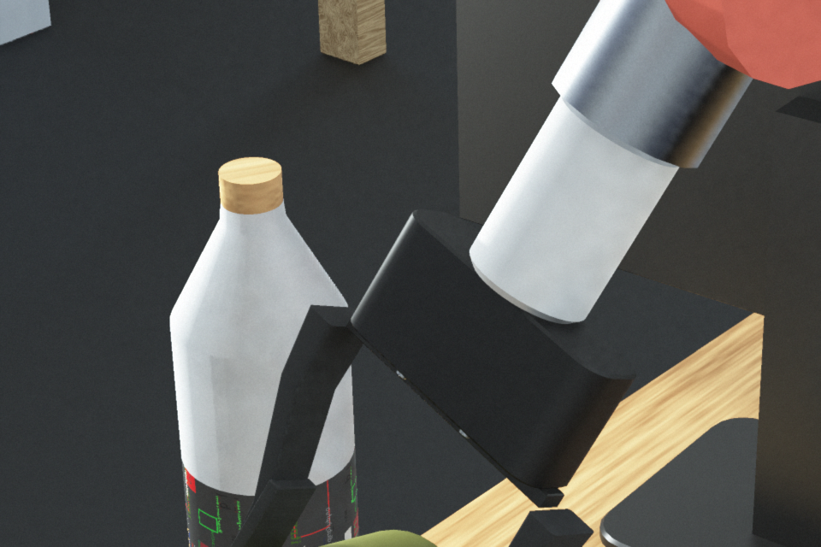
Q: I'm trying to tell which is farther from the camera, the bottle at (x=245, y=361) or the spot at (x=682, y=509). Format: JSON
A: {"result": "spot at (x=682, y=509)"}
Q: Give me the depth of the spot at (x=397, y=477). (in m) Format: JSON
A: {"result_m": 3.0}
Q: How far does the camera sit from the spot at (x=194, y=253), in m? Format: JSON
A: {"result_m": 3.6}
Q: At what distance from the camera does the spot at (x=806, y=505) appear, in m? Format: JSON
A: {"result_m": 1.3}
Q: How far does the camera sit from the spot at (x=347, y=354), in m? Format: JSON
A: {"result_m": 0.8}
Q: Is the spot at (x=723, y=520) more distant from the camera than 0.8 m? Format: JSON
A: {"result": true}
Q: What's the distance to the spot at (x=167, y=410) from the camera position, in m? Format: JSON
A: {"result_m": 3.2}
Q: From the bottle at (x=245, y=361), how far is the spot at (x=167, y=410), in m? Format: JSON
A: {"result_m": 2.1}
